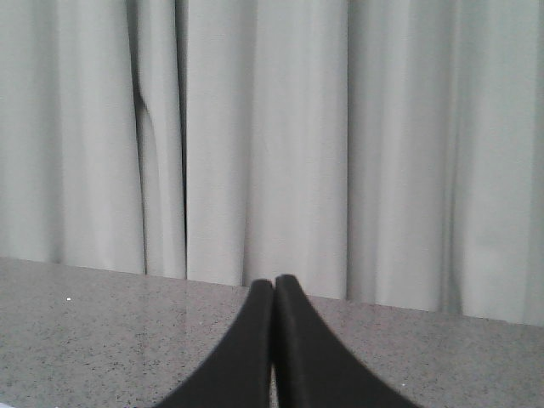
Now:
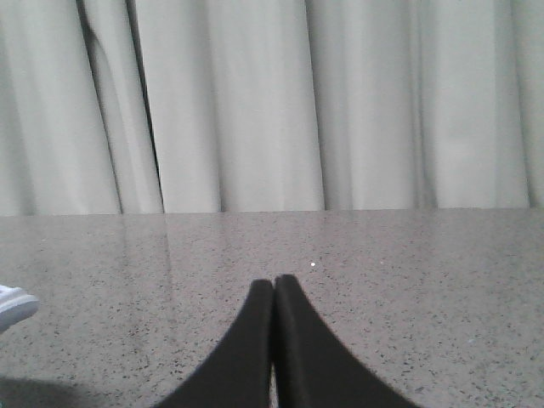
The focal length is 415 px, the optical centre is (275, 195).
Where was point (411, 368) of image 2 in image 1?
out of view
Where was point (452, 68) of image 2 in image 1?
[489, 180]
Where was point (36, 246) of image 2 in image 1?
[60, 305]
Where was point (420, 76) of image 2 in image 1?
[455, 182]
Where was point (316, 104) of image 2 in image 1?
[349, 194]
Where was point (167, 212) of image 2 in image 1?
[190, 279]
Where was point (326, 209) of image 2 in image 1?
[348, 299]
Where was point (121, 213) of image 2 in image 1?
[145, 274]
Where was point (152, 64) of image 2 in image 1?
[196, 138]
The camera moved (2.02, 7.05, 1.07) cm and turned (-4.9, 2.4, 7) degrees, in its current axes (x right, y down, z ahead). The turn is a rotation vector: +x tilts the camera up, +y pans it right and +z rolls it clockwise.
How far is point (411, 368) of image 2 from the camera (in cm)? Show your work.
Same point in image 1: out of view, so can't triangulate
Depth by eye: about 28.1 cm
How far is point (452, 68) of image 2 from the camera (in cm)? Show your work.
Same point in image 1: (489, 180)
Lens distortion: small
Without the rotation = (489, 180) rotated by (4.9, -2.4, -7) degrees = (464, 120)
Disparity in y = 120 - 68 = 52 px
Pixels from centre = 120 - 195 = -75 px
Depth = (focal length * move down - pixels from centre * move ahead) / disparity = (415 * 7.05 - (-75) * 1.07) / 52 = (2925.75 - (-80.25)) / 52 = 3006 / 52 = 57.8 cm
